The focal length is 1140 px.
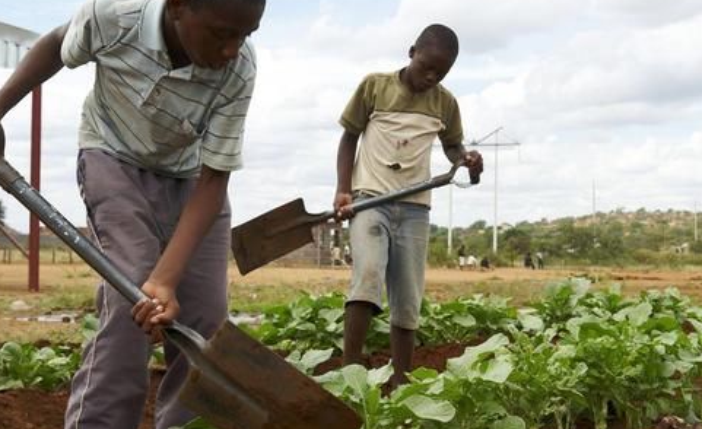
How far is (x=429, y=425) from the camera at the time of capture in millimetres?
2982

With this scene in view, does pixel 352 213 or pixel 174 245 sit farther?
pixel 352 213

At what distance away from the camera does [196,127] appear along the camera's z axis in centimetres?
289

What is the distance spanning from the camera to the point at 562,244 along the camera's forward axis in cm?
3755

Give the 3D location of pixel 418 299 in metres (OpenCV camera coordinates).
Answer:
(0.29, 0.37, 4.89)

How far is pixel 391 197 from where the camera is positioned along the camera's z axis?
15.0 ft

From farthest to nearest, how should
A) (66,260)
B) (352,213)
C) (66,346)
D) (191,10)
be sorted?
(66,260) > (66,346) > (352,213) > (191,10)

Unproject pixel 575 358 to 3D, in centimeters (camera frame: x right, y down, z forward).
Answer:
(71, 46, 362)

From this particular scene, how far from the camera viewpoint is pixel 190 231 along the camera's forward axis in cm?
280

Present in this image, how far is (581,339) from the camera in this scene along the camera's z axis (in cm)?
391

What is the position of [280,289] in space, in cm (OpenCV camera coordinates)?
(-94, 101, 1532)

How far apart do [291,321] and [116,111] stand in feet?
9.85

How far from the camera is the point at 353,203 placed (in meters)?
4.72

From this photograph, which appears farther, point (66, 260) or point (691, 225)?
point (691, 225)

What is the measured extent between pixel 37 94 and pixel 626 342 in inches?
487

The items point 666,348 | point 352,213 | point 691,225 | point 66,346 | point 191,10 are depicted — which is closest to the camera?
point 191,10

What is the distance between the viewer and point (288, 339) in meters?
5.70

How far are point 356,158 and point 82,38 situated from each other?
2339mm

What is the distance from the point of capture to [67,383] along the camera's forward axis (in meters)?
4.84

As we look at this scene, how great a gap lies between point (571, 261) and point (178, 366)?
33.3m

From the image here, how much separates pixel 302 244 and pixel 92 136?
1.92 m

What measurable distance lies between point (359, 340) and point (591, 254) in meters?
32.2

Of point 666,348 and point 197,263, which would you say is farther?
point 666,348
